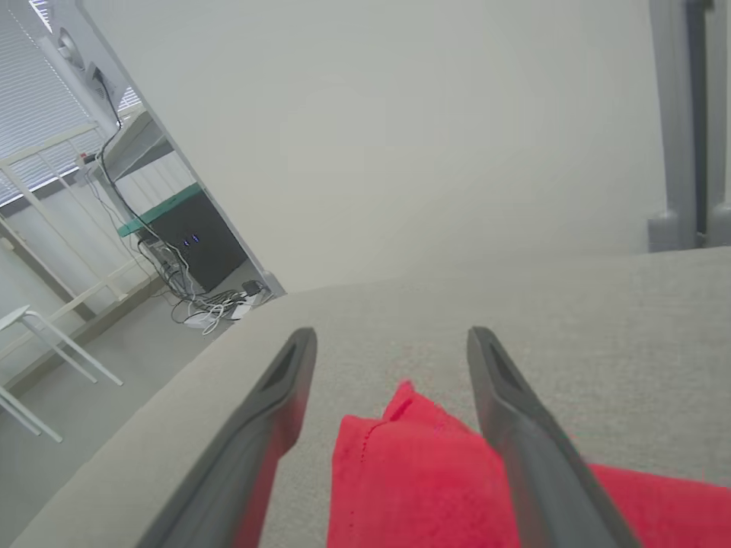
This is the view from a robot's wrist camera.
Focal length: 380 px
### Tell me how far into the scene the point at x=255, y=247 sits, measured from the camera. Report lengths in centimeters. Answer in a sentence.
The point at x=255, y=247 sits 107.0 centimetres from the camera.

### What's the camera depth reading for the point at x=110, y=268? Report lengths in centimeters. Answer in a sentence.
In this image, the depth of the point at x=110, y=268 is roughly 307.4 centimetres.

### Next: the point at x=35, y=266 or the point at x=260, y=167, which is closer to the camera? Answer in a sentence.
Between the point at x=35, y=266 and the point at x=260, y=167, the lens is nearest to the point at x=260, y=167.

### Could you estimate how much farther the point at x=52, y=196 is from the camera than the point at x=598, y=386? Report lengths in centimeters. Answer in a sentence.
With the point at x=598, y=386 set to zero depth, the point at x=52, y=196 sits at 266.7 centimetres.

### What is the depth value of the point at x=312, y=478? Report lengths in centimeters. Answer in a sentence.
The depth at the point at x=312, y=478 is 22.1 centimetres.

